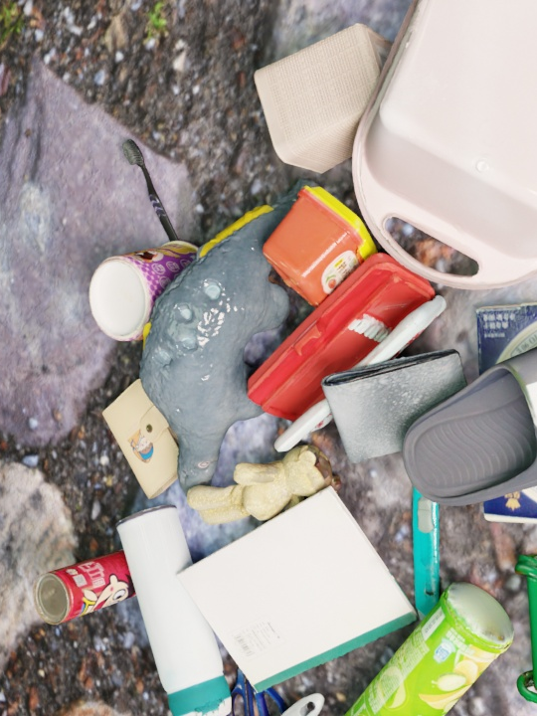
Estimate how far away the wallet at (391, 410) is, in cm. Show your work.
Edges: (332, 420), (467, 385)
Real span ≈ 12.0 cm
Apparent span = sqrt((467 - 332)^2 + (420 - 385)^2) = 139 px
Focal length ≈ 910 px
Depth = focal length * real span / apparent span = 910 * 12.0 / 139 = 78.6 cm
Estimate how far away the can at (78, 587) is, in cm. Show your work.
Edges: (35, 604), (130, 575)
Real span ≈ 10.7 cm
Apparent span = sqrt((130 - 35)^2 + (604 - 575)^2) = 99 px
Depth = focal length * real span / apparent span = 910 * 10.7 / 99 = 98.4 cm
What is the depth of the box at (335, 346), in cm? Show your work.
Edges: (275, 447), (435, 292)
Real span ≈ 20.1 cm
Apparent span = sqrt((435 - 275)^2 + (447 - 292)^2) = 223 px
Depth = focal length * real span / apparent span = 910 * 20.1 / 223 = 82.0 cm
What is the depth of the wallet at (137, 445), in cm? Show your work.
Edges: (121, 393), (171, 485)
Real span ≈ 11.6 cm
Apparent span = sqrt((171 - 121)^2 + (485 - 393)^2) = 105 px
Depth = focal length * real span / apparent span = 910 * 11.6 / 105 = 100.5 cm
